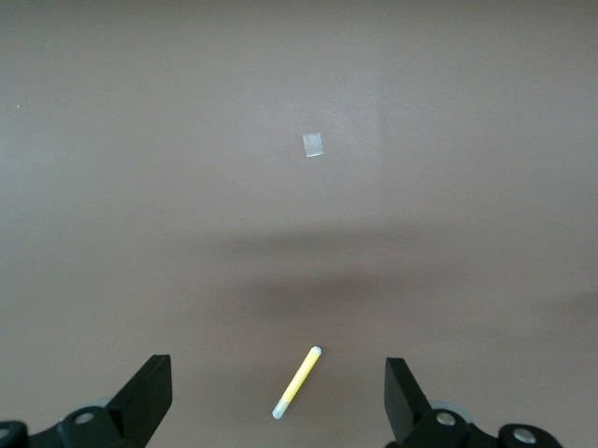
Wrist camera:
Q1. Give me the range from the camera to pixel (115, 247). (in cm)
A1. 53.5 centimetres

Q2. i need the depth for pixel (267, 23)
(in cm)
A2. 47.4 centimetres

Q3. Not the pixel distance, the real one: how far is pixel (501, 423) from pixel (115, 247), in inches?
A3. 25.2 inches

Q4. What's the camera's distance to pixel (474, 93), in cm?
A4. 47.5 centimetres

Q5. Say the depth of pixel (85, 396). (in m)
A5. 0.578 metres

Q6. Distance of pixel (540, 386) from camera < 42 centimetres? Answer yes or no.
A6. no

